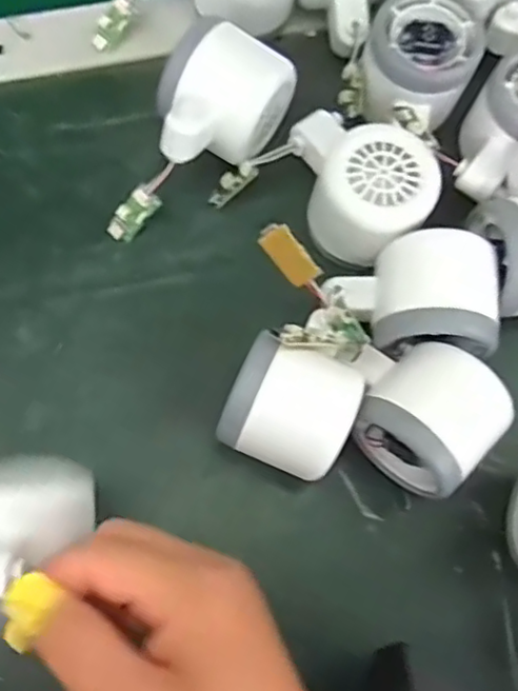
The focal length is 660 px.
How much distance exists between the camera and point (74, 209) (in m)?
0.37

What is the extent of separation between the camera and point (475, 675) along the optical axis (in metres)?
0.31

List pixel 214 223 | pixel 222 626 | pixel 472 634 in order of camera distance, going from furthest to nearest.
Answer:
pixel 214 223 → pixel 472 634 → pixel 222 626

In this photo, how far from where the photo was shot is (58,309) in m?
0.35

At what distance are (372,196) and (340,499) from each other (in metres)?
0.15

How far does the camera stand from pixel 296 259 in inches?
12.52

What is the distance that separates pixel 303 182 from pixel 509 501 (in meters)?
0.20

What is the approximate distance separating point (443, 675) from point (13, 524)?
0.21m

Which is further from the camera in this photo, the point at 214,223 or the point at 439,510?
the point at 214,223

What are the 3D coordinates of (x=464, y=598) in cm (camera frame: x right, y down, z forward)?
(10.1, 12.5, 31.8)

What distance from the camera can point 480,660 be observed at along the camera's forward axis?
0.31 meters

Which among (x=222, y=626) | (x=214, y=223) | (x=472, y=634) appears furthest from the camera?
(x=214, y=223)

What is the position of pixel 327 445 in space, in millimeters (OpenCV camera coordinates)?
(31, 45, 294)

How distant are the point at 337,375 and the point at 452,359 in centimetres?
5.3

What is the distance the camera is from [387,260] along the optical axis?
0.34 m

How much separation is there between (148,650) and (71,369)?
0.575 feet

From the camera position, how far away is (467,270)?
0.33m

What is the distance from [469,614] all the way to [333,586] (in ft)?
0.22

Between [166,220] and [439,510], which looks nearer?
[439,510]

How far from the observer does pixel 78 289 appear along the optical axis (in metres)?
0.35

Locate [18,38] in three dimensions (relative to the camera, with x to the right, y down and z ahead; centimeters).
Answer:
(-14.0, -17.7, 39.0)

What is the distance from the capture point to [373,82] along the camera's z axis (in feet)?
1.24

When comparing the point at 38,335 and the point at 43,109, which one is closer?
the point at 38,335
